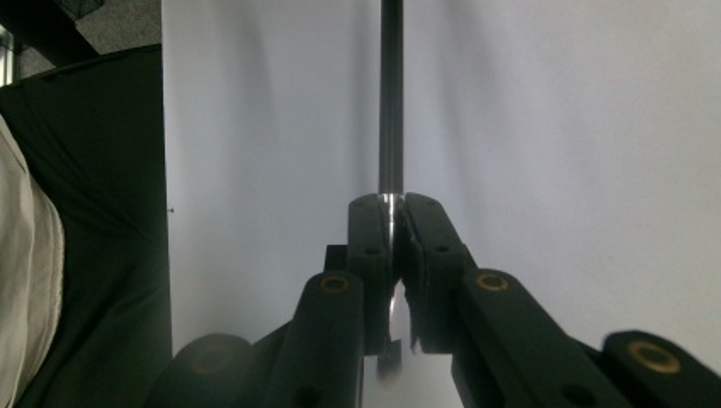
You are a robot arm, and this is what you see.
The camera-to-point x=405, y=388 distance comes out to thirteen centimetres.
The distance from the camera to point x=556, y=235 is fifteen centimetres.
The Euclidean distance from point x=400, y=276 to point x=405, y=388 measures six centimetres.
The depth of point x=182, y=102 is eighteen centimetres.
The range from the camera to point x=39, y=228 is twenty-five centimetres.
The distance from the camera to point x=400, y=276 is nine centimetres.
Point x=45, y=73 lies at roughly thirty-two centimetres from the camera.
